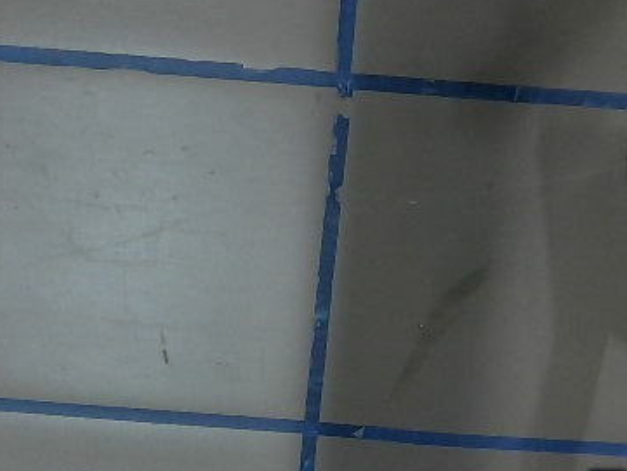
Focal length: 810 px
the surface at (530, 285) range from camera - 538 mm
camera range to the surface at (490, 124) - 507 mm
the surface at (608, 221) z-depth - 527 mm
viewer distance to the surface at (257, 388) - 552 mm
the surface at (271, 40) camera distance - 487 mm
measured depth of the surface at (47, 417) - 553 mm
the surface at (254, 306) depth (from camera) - 535 mm
